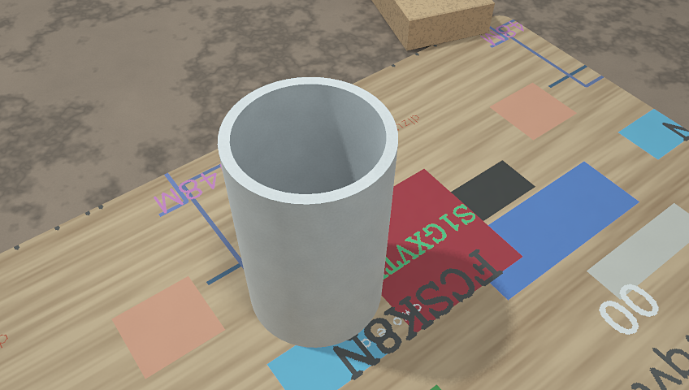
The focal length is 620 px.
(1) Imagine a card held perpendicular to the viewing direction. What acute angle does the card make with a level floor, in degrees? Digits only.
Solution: 40
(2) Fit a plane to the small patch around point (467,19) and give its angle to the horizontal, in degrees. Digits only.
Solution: 90
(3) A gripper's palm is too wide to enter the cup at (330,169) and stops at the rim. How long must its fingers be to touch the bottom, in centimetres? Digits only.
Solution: 9.4
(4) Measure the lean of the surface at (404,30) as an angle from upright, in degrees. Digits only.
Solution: 0
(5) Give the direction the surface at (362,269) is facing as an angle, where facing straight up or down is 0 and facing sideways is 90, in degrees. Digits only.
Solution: 90
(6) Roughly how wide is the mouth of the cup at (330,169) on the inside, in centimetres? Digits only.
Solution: 5.5
